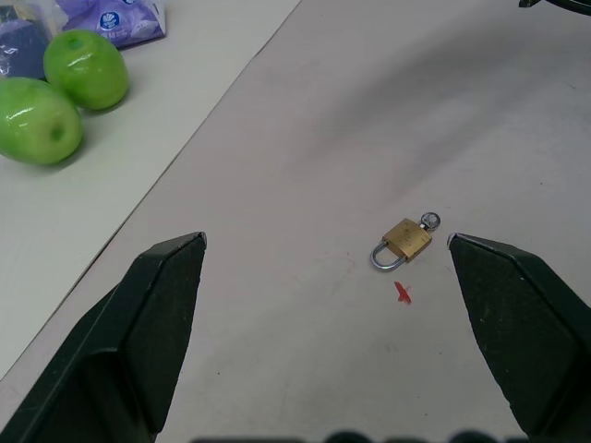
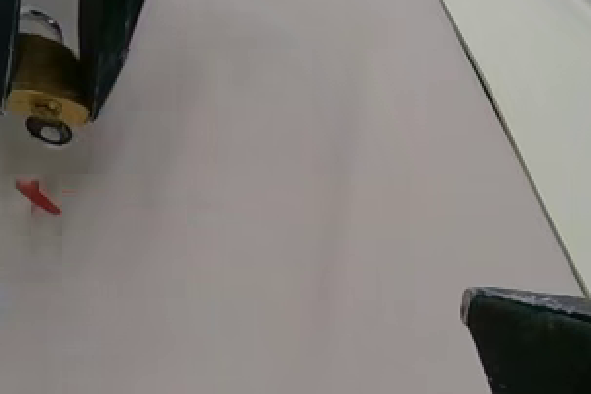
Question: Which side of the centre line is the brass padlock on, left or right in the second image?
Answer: left

